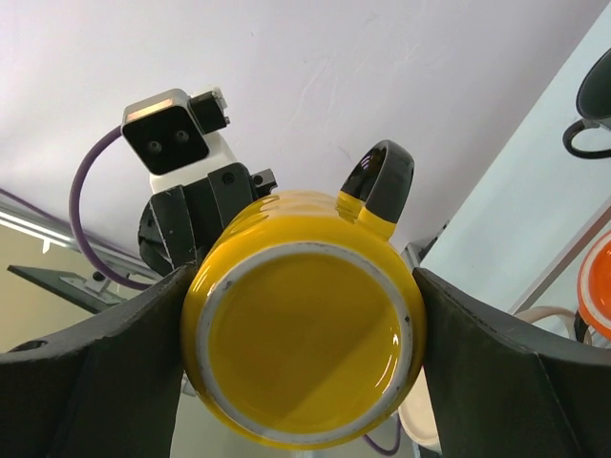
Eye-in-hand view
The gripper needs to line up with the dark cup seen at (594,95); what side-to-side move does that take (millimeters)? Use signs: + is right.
+282
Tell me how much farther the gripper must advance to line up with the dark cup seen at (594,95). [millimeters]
251
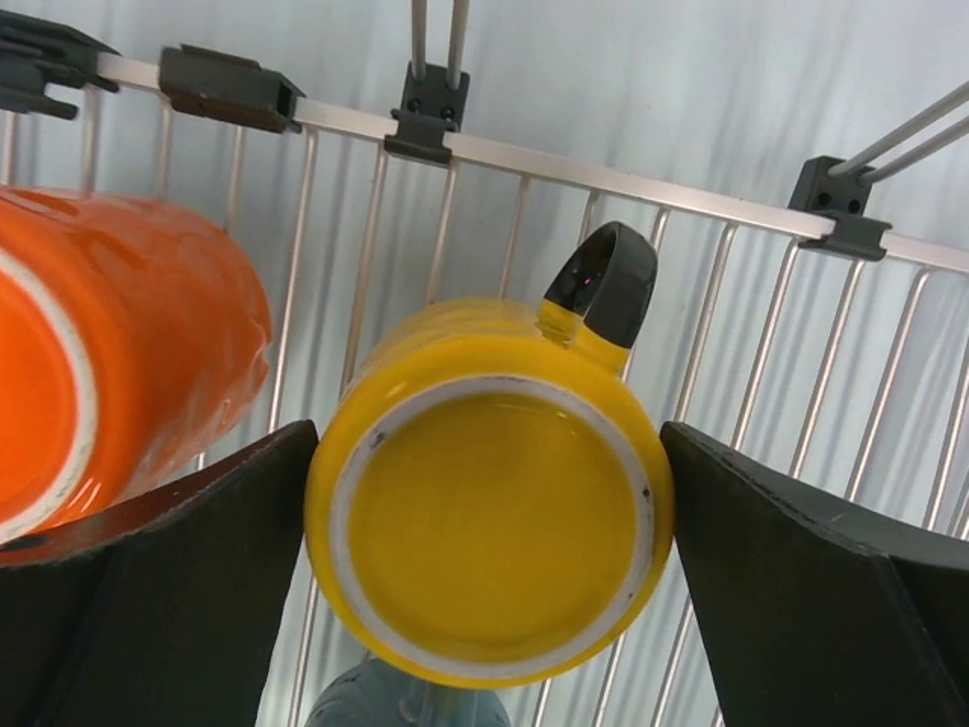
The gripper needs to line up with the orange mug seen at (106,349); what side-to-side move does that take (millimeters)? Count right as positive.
-77
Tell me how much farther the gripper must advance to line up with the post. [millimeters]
80
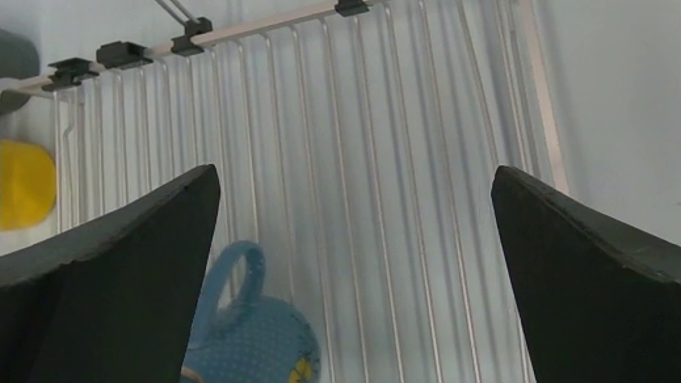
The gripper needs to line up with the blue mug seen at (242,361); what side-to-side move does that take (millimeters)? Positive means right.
-61
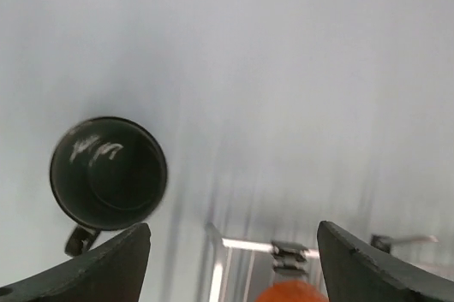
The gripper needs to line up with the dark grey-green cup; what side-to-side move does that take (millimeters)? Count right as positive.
-127
